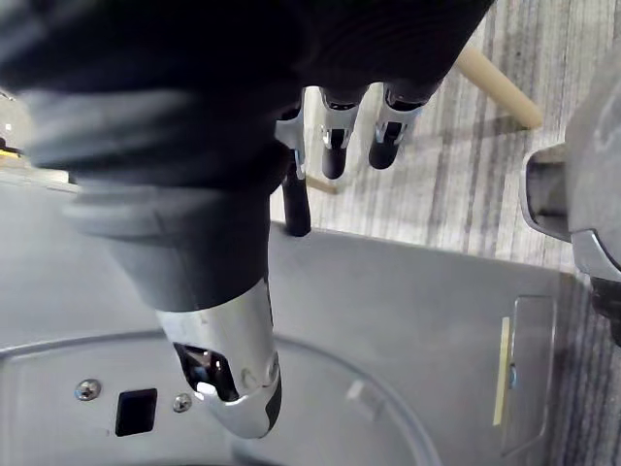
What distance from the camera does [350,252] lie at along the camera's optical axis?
164 millimetres

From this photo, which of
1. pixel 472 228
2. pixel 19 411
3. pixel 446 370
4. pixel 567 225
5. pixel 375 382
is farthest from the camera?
pixel 472 228

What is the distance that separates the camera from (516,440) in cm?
27.1

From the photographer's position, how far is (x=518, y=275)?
0.269m

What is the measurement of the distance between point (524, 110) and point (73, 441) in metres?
0.492

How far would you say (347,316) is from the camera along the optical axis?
16.1cm

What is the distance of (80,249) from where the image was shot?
0.099m

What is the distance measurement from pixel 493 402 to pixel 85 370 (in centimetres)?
29.2

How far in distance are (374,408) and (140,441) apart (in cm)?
12.2

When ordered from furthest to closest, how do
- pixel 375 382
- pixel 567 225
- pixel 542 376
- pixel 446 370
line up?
pixel 542 376
pixel 446 370
pixel 375 382
pixel 567 225

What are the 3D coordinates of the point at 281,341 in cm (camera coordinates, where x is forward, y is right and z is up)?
(13.9, -1.0, -4.6)

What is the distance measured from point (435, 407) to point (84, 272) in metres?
0.222

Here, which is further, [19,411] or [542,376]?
[542,376]

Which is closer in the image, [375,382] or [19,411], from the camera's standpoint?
[19,411]

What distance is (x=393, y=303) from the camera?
0.593 feet

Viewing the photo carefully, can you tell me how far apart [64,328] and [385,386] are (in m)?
0.163

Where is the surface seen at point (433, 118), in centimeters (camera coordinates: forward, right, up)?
(50.6, 22.6, 21.9)

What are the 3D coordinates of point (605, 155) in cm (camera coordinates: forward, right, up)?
(9.6, 10.2, 3.0)

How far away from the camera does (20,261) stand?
90 millimetres

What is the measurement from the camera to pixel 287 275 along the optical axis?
0.141 meters

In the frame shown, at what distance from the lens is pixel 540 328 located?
29.4cm

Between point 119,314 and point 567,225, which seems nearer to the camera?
point 119,314

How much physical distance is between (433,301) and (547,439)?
0.266m
